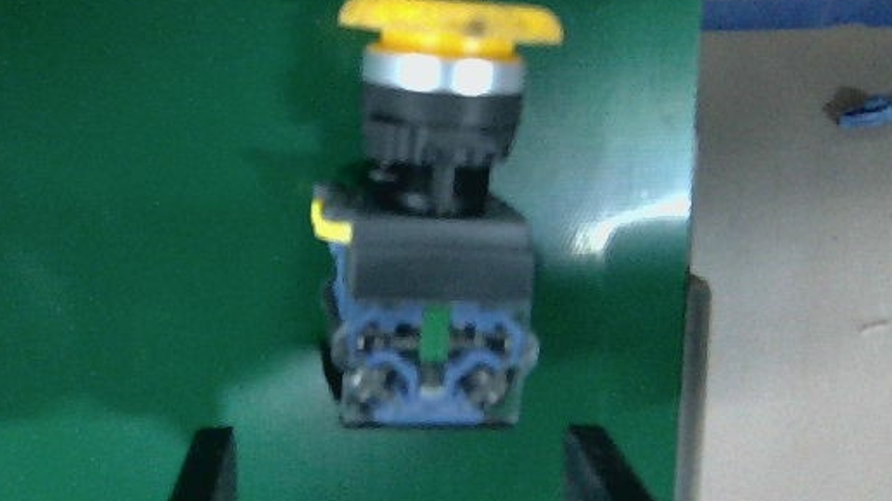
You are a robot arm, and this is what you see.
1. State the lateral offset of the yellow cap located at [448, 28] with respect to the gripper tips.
0.6 cm to the right
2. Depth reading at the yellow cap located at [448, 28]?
~13.6 cm
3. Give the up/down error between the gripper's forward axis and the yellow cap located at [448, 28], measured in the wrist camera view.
8.4 cm up
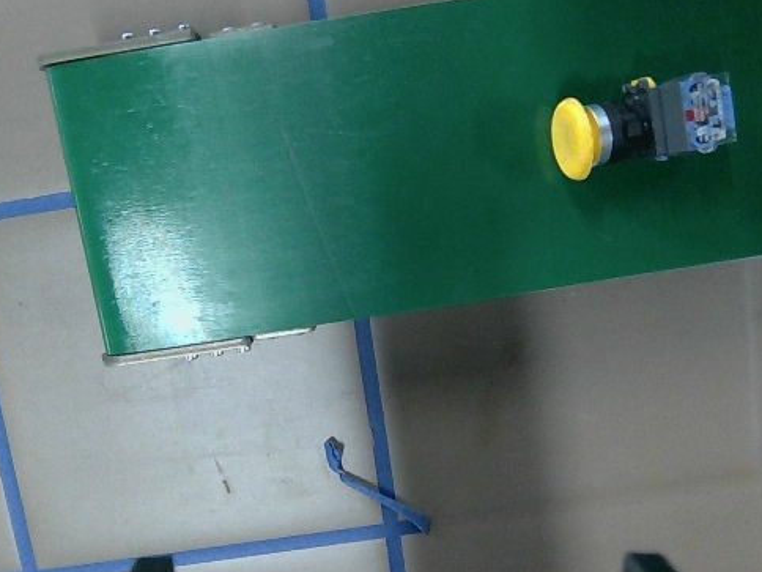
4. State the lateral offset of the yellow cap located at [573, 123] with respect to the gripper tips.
9.2 cm to the right
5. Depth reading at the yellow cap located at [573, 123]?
~33.5 cm
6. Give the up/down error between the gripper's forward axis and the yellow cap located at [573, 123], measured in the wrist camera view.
12.0 cm up
